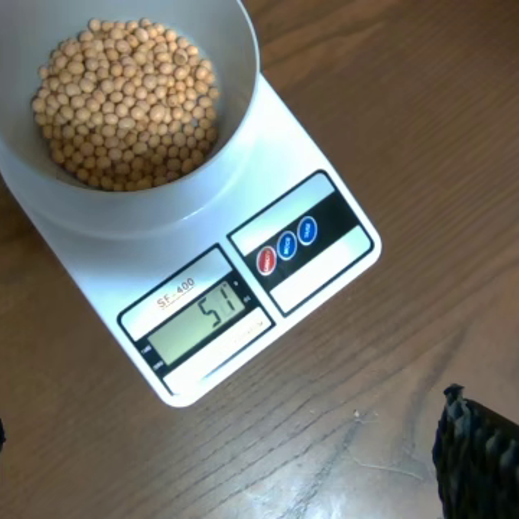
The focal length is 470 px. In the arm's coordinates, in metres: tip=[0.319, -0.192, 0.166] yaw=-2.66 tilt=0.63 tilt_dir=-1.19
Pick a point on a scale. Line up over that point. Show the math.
Scale: pixel (206, 258)
Where the gripper would land: (197, 374)
Offset right in the image ≈ 0.003 m
Offset up in the image ≈ 0.060 m
Image right, in the arm's axes = (cos(yaw), sin(yaw)) = (cos(-2.66), sin(-2.66)) = (-0.886, -0.463)
Image up, in the arm's axes = (-sin(yaw), cos(yaw)) = (0.463, -0.886)
Move = offset right × image right + offset up × image up = 0.003 × (-0.886, -0.463) + 0.060 × (0.463, -0.886) = (0.025, -0.055) m
Target = tip + move = (0.319, -0.192) + (0.025, -0.055) = (0.344, -0.247) m
Distance to move = √(0.025² + (-0.055)²) = 0.060 m
Lined up before moving (within 0.02 m)? 0.060 ≥ 0.02, so no
